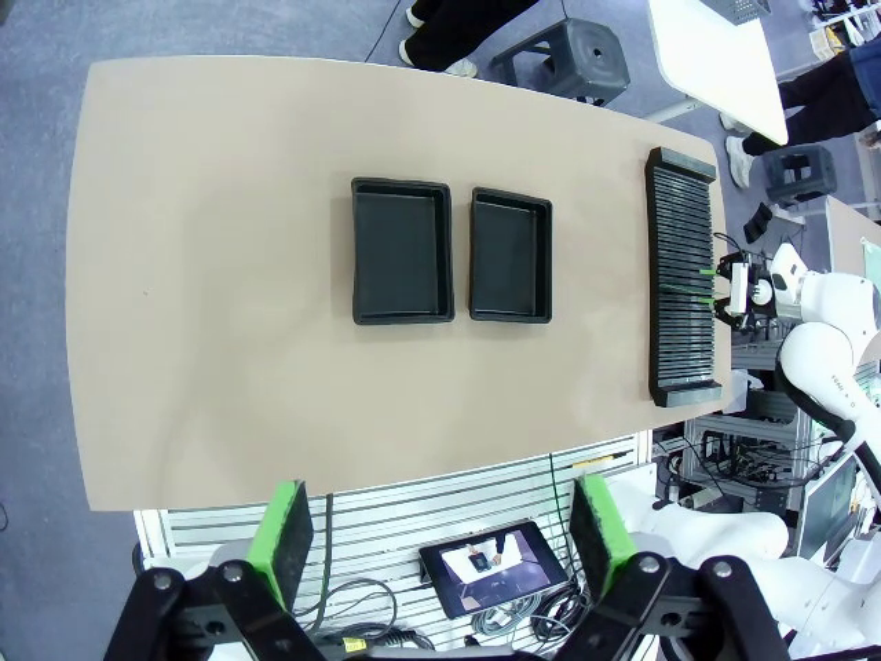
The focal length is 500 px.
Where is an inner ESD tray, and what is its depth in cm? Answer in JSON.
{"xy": [402, 216], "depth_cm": 66.3}
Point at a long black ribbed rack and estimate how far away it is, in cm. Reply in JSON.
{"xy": [677, 179], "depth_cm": 85.6}
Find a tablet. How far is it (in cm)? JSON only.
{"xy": [485, 570], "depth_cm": 81.5}
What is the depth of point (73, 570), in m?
1.144
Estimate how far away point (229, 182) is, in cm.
56.8
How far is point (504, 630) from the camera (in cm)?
89.1
